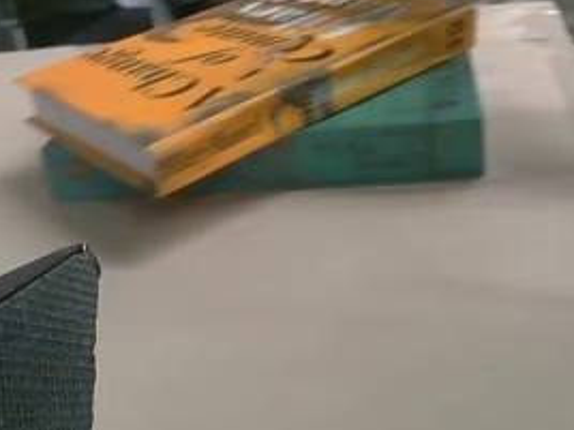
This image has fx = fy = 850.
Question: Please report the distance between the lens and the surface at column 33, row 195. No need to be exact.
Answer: Approx. 45 centimetres

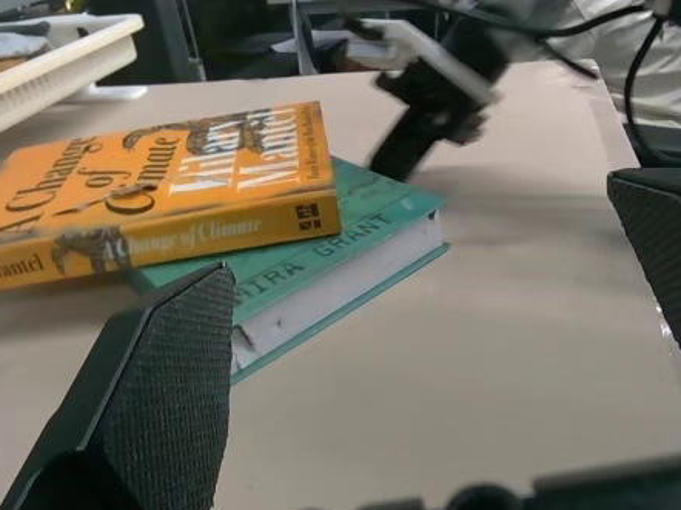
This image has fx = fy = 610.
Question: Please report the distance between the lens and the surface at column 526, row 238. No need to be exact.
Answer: Approx. 38 centimetres

